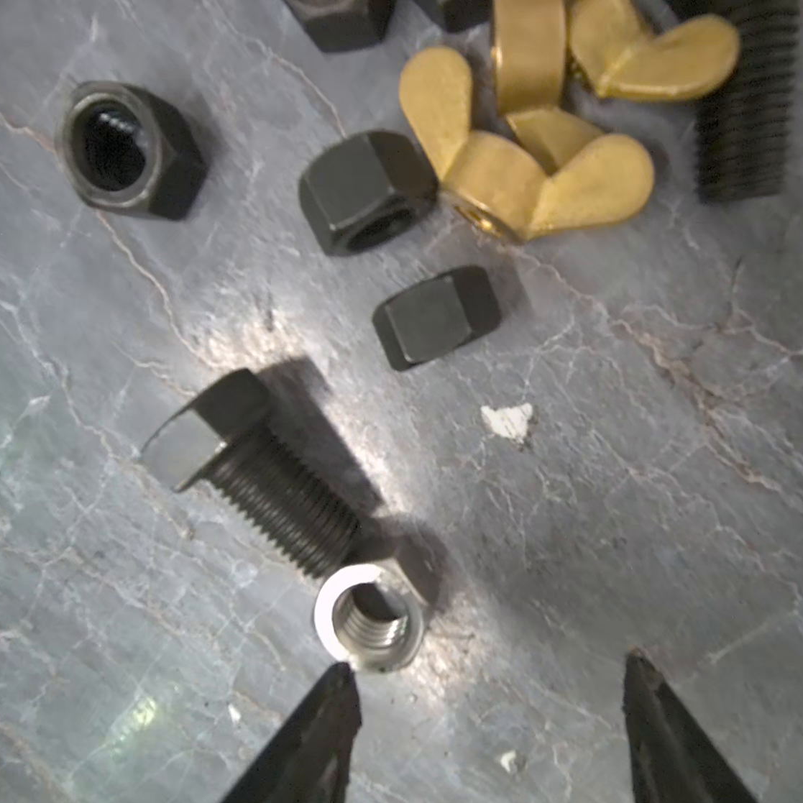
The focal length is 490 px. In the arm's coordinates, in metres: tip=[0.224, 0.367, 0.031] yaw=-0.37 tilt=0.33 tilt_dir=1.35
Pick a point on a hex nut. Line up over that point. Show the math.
Hex nut: at (128, 148)
Where the gripper would land: (501, 638)
Offset right in the image ≈ -0.078 m
Offset up in the image ≈ 0.101 m
Image right, in the arm's axes = (cos(yaw), sin(yaw)) = (cos(-0.37), sin(-0.37)) = (0.932, -0.362)
Image up, in the arm's axes = (-sin(yaw), cos(yaw)) = (0.362, 0.932)
Move = offset right * image right + offset up * image up = -0.078 * (0.932, -0.362) + 0.101 * (0.362, 0.932) = (-0.036, 0.122) m
Goal = tip + move = (0.224, 0.367) + (-0.036, 0.122) = (0.188, 0.489) m
Distance to move = sqrt((-0.036)^2 + 0.122^2) = 0.127 m
Already lined up (within 0.02 m)? 0.127 >= 0.02, so no
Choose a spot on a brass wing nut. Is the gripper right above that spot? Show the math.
Brass wing nut: at (521, 205)
Where the gripper would land: (501, 638)
Offset right in the image ≈ 0.003 m
Offset up in the image ≈ 0.087 m
Image right, in the arm's axes = (cos(yaw), sin(yaw)) = (cos(-0.37), sin(-0.37)) = (0.932, -0.362)
Image up, in the arm's axes = (-sin(yaw), cos(yaw)) = (0.362, 0.932)
Move = offset right * image right + offset up * image up = 0.003 * (0.932, -0.362) + 0.087 * (0.362, 0.932) = (0.034, 0.080) m
Goal = tip + move = (0.224, 0.367) + (0.034, 0.080) = (0.258, 0.447) m
Distance to move = sqrt(0.034^2 + 0.080^2) = 0.087 m
Lined up (within 0.02 m)? 0.087 >= 0.02, so no
